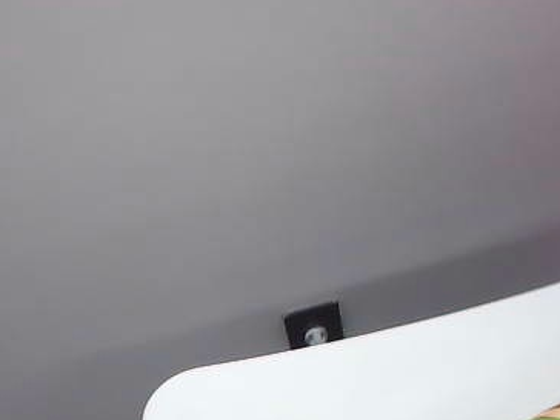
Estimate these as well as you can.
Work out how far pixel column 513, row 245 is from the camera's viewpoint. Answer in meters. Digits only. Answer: 1.047
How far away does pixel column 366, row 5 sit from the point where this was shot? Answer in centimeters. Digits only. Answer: 77.6
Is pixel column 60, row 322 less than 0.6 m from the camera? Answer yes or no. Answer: no
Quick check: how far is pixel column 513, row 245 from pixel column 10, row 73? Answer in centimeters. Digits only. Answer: 72.5
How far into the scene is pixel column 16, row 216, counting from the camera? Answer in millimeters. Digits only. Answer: 825
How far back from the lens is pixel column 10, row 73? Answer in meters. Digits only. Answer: 0.726
